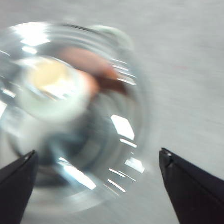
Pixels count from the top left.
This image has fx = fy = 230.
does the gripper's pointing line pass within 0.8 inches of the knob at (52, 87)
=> No.
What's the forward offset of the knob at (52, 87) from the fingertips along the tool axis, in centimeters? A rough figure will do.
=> Around 10 centimeters.
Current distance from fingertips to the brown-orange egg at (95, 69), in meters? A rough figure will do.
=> Around 0.23 meters.
